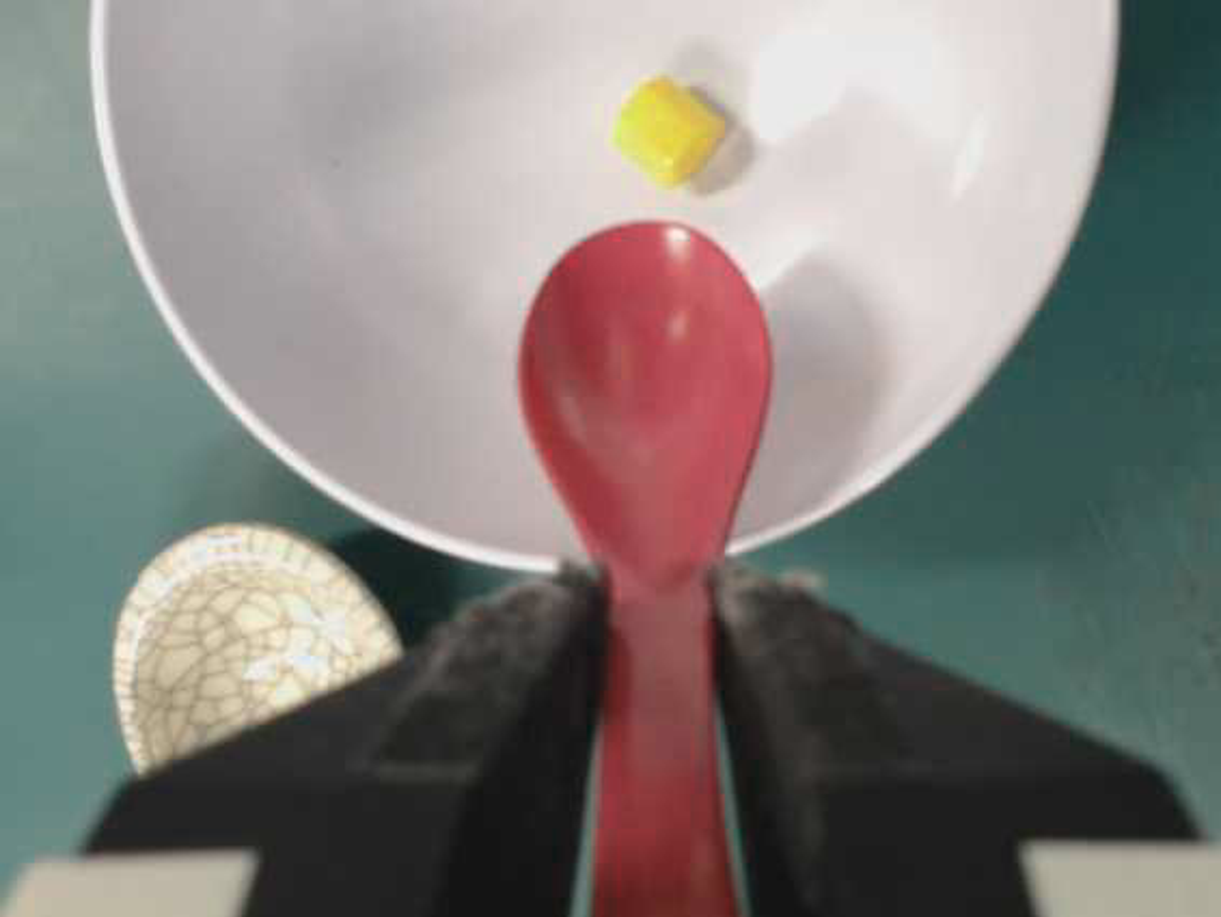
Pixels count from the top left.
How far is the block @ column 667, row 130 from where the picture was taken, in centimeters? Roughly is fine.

I'd say 24cm.

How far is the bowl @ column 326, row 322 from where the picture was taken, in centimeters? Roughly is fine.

I'd say 24cm.

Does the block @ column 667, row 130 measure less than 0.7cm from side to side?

nope

